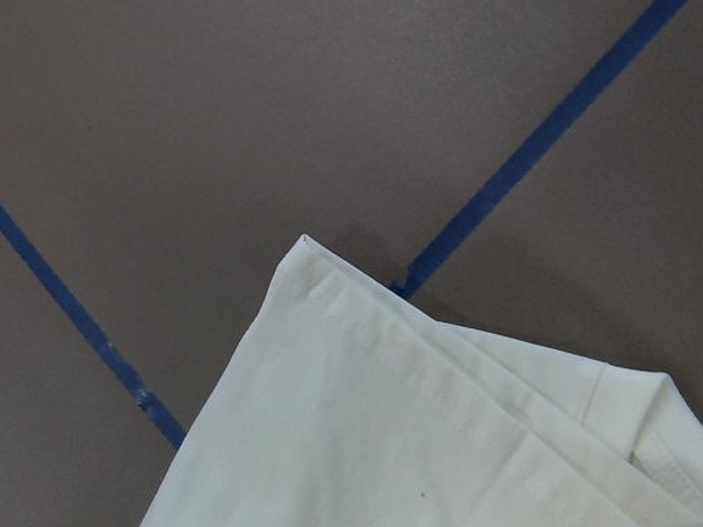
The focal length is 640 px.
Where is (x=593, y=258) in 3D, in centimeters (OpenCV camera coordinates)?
(9.7, -0.2, 25.3)

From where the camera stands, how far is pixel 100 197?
0.34 metres

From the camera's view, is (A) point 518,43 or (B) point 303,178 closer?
(A) point 518,43

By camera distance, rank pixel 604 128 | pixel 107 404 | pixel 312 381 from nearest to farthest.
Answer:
1. pixel 604 128
2. pixel 312 381
3. pixel 107 404

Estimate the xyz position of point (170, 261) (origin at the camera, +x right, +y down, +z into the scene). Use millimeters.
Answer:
(-90, -1, 320)

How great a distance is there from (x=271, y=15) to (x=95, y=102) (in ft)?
0.35

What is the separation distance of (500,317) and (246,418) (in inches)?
4.95

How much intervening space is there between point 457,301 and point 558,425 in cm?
6.4

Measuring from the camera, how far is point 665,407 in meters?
0.24

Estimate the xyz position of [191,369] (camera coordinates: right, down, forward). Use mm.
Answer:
(-77, 51, 311)

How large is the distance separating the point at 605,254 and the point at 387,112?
0.371 feet

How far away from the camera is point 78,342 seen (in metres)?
0.34

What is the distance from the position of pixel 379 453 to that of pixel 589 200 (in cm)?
13.8

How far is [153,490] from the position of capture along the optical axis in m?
0.31

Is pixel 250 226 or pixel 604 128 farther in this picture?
pixel 250 226

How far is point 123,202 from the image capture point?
33.3 cm

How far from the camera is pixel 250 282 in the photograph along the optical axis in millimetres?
304

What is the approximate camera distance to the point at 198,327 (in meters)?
0.31

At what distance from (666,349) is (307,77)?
197mm

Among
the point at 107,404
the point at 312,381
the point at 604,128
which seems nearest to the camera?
the point at 604,128

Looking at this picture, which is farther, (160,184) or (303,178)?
(160,184)

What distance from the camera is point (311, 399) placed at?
0.942 feet

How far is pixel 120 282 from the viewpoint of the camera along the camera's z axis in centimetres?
33.0
